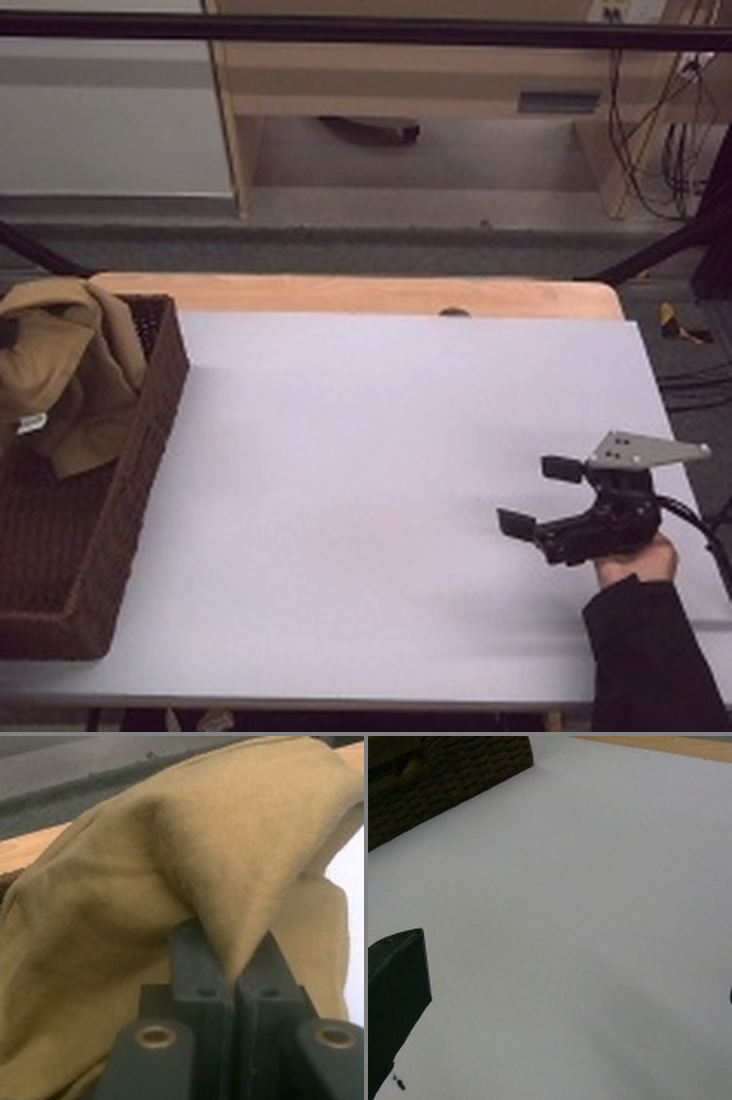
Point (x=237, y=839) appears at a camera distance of 4.1 inches.
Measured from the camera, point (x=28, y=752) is 65.1 inches away.
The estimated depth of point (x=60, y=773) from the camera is 62.8 inches.
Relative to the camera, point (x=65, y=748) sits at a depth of 66.6 inches.
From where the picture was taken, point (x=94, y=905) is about 4.9 inches away.
